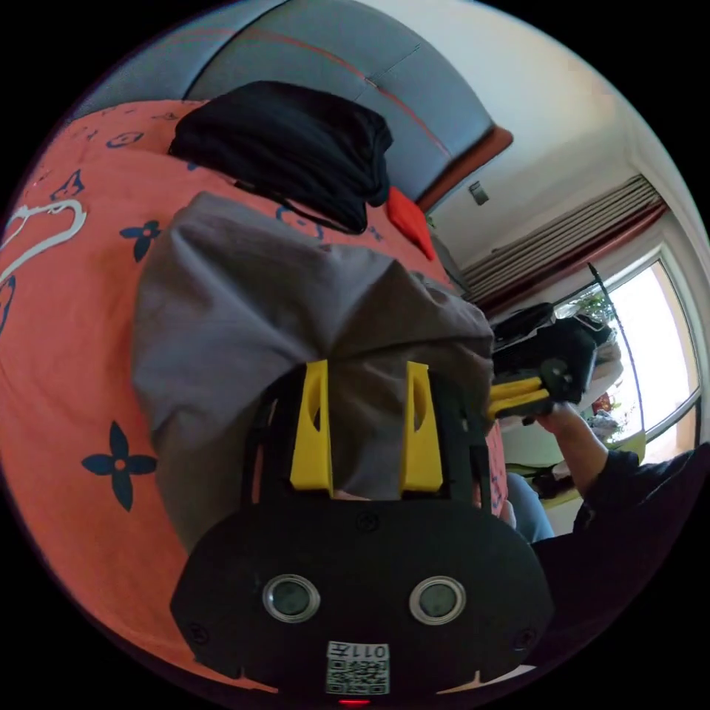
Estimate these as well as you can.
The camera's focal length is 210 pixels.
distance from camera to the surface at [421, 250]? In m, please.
0.610
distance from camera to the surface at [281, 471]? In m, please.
0.064
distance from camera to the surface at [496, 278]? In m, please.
1.387
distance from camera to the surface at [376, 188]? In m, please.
0.337
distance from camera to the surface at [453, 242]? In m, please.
1.384
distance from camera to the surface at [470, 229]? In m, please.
1.277
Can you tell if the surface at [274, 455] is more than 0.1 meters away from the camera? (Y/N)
N
